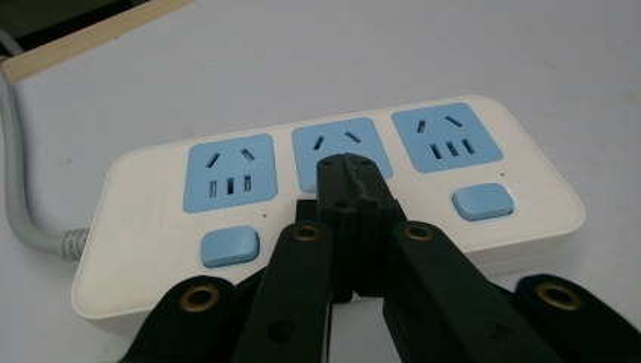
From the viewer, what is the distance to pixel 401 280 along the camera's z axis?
6.9 cm

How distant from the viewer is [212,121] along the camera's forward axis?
188 millimetres

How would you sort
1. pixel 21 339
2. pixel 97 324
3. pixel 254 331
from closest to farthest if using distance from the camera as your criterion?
pixel 254 331
pixel 97 324
pixel 21 339

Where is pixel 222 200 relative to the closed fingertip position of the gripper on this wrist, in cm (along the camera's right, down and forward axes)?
(-4.5, -0.1, 0.4)

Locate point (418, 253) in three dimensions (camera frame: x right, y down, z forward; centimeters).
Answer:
(2.0, 1.5, 6.7)

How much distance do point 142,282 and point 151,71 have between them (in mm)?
175

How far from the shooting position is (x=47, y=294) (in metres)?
0.13

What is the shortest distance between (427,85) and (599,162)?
9.2 centimetres

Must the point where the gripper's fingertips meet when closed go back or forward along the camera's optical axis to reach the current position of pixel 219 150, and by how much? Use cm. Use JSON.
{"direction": "forward", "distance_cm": 2.0}

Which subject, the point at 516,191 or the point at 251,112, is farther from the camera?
the point at 251,112

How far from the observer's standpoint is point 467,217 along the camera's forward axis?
0.349ft

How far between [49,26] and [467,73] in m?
1.71

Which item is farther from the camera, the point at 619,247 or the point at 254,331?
the point at 619,247

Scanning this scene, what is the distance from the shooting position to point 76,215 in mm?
154

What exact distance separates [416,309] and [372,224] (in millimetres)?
22

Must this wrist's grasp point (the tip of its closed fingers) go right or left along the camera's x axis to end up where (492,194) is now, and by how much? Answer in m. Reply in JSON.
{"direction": "right", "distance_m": 0.048}

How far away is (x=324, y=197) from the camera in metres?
0.08

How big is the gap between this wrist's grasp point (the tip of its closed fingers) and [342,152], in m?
0.02

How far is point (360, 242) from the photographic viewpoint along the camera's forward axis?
3.15 inches

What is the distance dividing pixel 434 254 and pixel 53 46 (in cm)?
39.1

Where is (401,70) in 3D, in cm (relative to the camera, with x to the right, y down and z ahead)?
(5.0, -7.0, 20.5)

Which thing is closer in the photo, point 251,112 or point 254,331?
point 254,331

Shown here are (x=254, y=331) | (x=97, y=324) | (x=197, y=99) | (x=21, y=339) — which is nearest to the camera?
(x=254, y=331)

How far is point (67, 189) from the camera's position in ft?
0.54

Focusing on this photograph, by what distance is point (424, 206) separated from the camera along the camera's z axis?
0.364ft

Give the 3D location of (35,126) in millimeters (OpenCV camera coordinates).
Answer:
(-173, -34, 197)

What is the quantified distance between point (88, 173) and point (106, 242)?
8.1 centimetres
